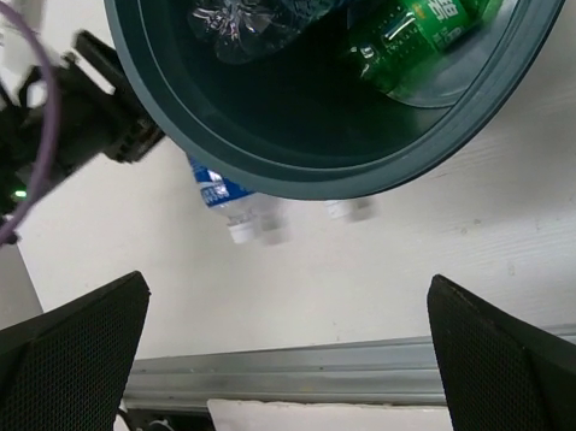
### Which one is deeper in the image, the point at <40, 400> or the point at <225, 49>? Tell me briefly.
the point at <225, 49>

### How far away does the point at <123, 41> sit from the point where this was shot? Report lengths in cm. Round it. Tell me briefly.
Approximately 26 cm.

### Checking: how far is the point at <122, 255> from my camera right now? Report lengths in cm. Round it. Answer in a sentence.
It's 70 cm away.

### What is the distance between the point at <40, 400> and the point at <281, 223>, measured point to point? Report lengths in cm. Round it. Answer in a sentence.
It comes to 44 cm.

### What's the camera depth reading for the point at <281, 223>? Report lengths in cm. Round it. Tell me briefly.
53 cm from the camera.

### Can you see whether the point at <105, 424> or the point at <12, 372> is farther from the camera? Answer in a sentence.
The point at <105, 424> is more distant.

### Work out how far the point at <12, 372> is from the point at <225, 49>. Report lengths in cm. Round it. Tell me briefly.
Best guess: 24 cm.

